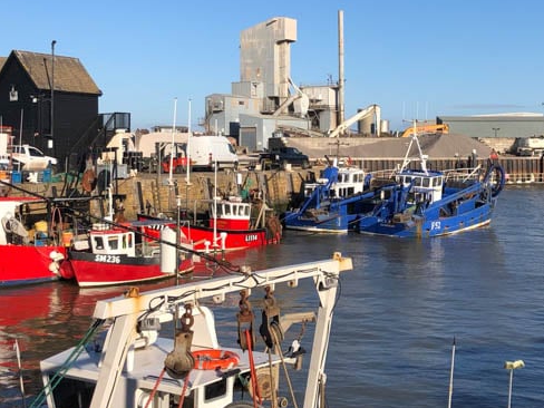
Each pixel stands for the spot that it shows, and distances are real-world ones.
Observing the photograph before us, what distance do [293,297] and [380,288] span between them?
369 cm

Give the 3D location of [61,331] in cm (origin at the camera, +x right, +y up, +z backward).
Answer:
(-609, -368, -2424)

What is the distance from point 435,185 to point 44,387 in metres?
44.2

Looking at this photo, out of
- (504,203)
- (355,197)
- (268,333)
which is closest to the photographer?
(268,333)

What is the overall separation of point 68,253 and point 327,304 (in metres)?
24.6

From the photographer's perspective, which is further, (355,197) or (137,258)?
(355,197)

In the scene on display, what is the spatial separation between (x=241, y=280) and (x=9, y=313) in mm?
20914

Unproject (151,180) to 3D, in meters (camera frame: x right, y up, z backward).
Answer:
(-7.04, 1.43, -47.84)

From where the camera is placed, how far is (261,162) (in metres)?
66.0

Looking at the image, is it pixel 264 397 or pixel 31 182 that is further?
pixel 31 182

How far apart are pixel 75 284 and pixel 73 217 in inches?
196

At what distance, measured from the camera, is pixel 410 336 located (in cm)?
2330

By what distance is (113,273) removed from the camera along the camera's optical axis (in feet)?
101

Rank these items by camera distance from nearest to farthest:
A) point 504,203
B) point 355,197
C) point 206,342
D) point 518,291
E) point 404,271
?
point 206,342 → point 518,291 → point 404,271 → point 355,197 → point 504,203

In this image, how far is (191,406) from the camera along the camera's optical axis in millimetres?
7983

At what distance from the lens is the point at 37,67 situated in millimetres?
55888

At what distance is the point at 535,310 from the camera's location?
26652mm

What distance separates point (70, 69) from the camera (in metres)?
58.4

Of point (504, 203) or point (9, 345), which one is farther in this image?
point (504, 203)

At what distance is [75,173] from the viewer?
138 feet

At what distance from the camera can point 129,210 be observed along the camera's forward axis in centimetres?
4448

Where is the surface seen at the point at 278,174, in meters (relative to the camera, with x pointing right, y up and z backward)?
(0.46, 2.17, -58.91)

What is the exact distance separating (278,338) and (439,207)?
140 feet
